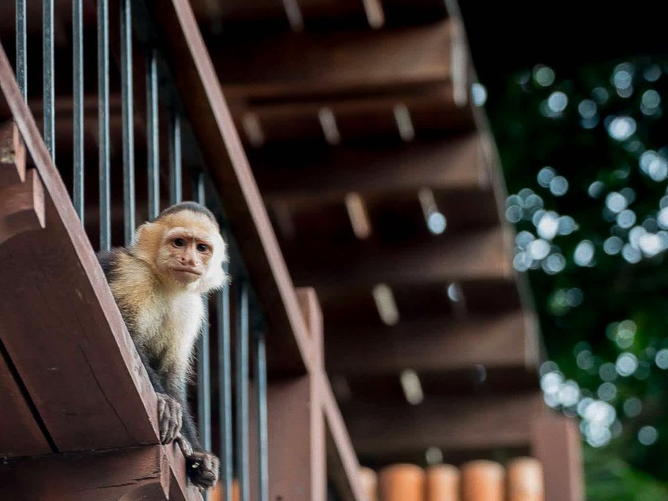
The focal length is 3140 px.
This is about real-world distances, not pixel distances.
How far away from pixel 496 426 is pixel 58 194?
8.49 meters

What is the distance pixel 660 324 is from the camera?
22609mm

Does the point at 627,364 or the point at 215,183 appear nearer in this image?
the point at 215,183

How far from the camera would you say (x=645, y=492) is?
59.9 ft

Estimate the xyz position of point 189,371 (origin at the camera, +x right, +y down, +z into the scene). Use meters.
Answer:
(-0.30, 0.25, 6.45)

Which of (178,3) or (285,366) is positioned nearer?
(178,3)

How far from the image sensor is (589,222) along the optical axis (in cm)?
2275

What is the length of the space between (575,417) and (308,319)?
15336mm

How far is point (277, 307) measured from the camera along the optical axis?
679cm

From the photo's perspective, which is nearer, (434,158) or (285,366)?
(285,366)

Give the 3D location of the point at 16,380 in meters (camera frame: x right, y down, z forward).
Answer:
(-0.44, 0.18, 4.32)

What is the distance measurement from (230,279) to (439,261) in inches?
184

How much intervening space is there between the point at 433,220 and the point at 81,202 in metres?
7.08

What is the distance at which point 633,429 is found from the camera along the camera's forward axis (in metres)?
22.5

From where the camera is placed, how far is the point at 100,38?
207 inches

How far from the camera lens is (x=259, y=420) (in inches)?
266

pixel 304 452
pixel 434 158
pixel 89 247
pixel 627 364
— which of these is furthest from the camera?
pixel 627 364

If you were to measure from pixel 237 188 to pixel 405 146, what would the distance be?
4.57 meters

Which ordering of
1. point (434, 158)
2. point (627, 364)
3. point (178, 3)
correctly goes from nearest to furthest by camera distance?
1. point (178, 3)
2. point (434, 158)
3. point (627, 364)

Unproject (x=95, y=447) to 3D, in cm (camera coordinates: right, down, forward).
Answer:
(-35, 29, 463)

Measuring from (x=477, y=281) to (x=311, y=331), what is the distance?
13.1ft

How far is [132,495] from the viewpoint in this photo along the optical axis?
4561 millimetres

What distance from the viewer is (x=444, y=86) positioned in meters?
10.1
